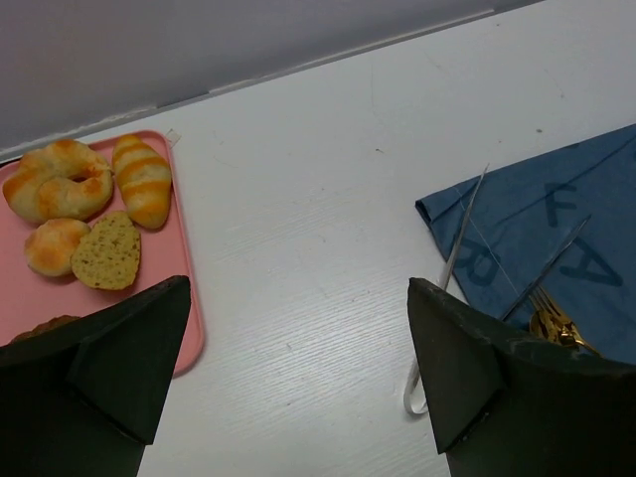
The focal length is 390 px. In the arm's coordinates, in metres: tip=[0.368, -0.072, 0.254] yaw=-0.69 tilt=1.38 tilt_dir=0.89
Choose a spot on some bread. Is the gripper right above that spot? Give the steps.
Bread: pixel (142, 179)
Spot straight below the gripper: (309, 383)
Error right in the picture: about -0.187 m
Error up in the picture: about 0.208 m
Picture right, in the arm's axes = (cos(yaw), sin(yaw)) = (cos(-0.69), sin(-0.69)) = (0.771, -0.637)
Picture up, in the arm's axes = (-sin(yaw), cos(yaw)) = (0.637, 0.771)
Move = error right * picture right + error up * picture up = -0.187 * (0.771, -0.637) + 0.208 * (0.637, 0.771) = (-0.012, 0.279) m
Goal = tip + move = (0.368, -0.072) + (-0.012, 0.279) = (0.356, 0.207) m
Length of the move = sqrt((-0.012)^2 + 0.279^2) = 0.279 m
Lined up (within 0.02 m)? 0.279 >= 0.02, so no
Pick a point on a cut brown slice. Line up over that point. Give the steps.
Cut brown slice: pixel (106, 250)
Spot straight below the gripper: (309, 383)
Error right in the picture: about -0.211 m
Error up in the picture: about 0.123 m
Picture right, in the arm's axes = (cos(yaw), sin(yaw)) = (cos(-0.69), sin(-0.69)) = (0.771, -0.637)
Picture up, in the arm's axes = (-sin(yaw), cos(yaw)) = (0.637, 0.771)
Move = error right * picture right + error up * picture up = -0.211 * (0.771, -0.637) + 0.123 * (0.637, 0.771) = (-0.084, 0.229) m
Goal = tip + move = (0.368, -0.072) + (-0.084, 0.229) = (0.284, 0.157) m
Length of the move = sqrt((-0.084)^2 + 0.229^2) = 0.244 m
Lined up before moving (within 0.02 m)? 0.244 >= 0.02, so no
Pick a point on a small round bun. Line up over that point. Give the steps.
Small round bun: pixel (55, 246)
Spot straight below the gripper: (309, 383)
Error right in the picture: about -0.260 m
Error up in the picture: about 0.123 m
Picture right, in the arm's axes = (cos(yaw), sin(yaw)) = (cos(-0.69), sin(-0.69)) = (0.771, -0.637)
Picture up, in the arm's axes = (-sin(yaw), cos(yaw)) = (0.637, 0.771)
Move = error right * picture right + error up * picture up = -0.260 * (0.771, -0.637) + 0.123 * (0.637, 0.771) = (-0.122, 0.260) m
Goal = tip + move = (0.368, -0.072) + (-0.122, 0.260) = (0.246, 0.188) m
Length of the move = sqrt((-0.122)^2 + 0.260^2) = 0.287 m
Lined up before moving (within 0.02 m)? 0.287 >= 0.02, so no
